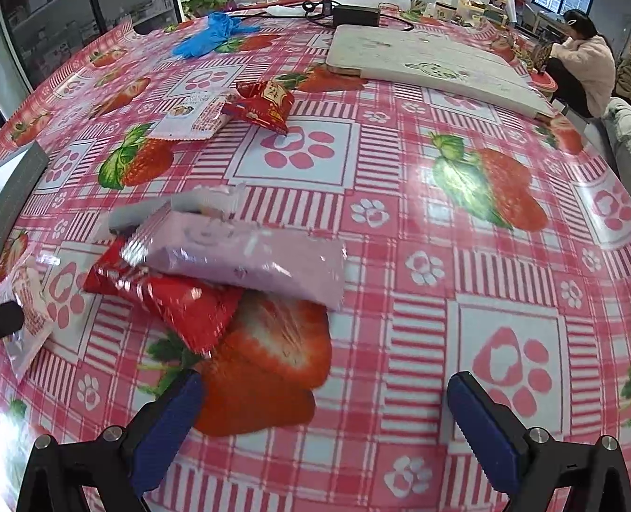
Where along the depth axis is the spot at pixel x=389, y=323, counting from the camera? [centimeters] 11.8cm.
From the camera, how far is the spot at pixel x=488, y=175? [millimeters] 163mm.
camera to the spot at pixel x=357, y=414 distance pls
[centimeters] 9.9cm.
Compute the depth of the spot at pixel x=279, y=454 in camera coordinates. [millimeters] 92mm.
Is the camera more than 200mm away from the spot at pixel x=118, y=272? No.
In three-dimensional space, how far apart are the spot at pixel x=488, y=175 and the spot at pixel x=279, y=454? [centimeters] 19.7cm.
